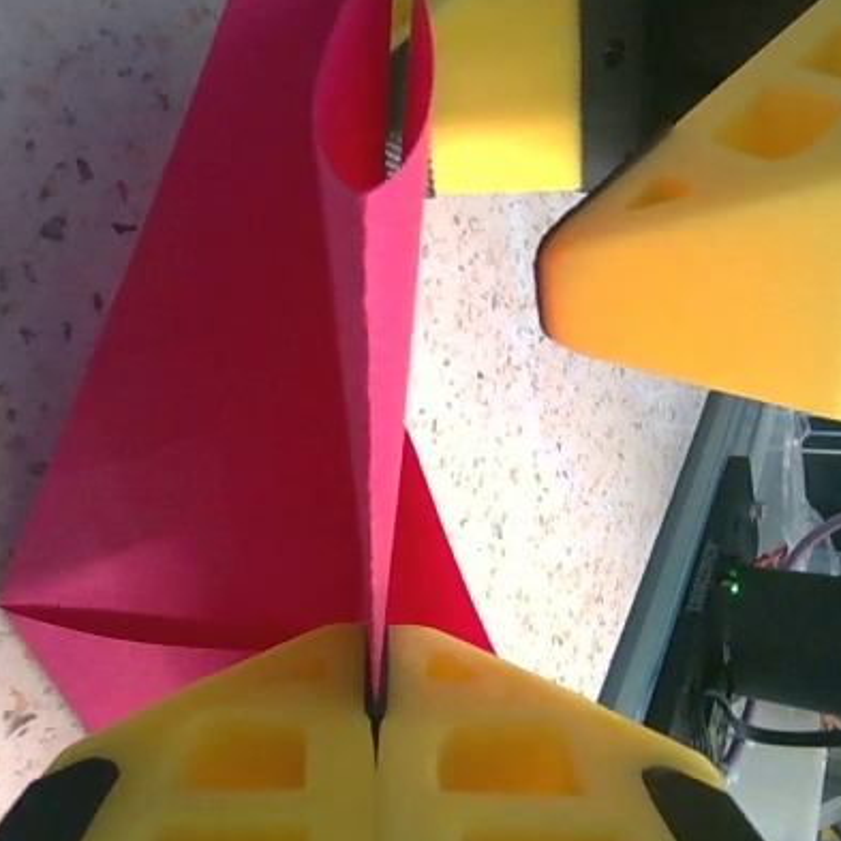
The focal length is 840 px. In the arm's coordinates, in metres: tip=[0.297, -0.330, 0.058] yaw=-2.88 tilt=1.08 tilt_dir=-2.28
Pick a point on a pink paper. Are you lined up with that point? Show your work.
Pink paper: pixel (240, 390)
Going straight down, the gripper lands at: (190, 632)
Offset right in the image ≈ -0.001 m
Offset up in the image ≈ 0.032 m
Image right, in the arm's axes = (cos(yaw), sin(yaw)) = (cos(-2.88), sin(-2.88)) = (-0.966, -0.259)
Image up, in the arm's axes = (-sin(yaw), cos(yaw)) = (0.259, -0.966)
Move = offset right · image right + offset up · image up = -0.001 · (-0.966, -0.259) + 0.032 · (0.259, -0.966) = (0.009, -0.031) m
New position = tip + move = (0.297, -0.330) + (0.009, -0.031) = (0.306, -0.361) m
Length of the move = √(0.009² + (-0.031)²) = 0.032 m
Lined up (within 0.02 m)? 0.032 ≥ 0.02, so no
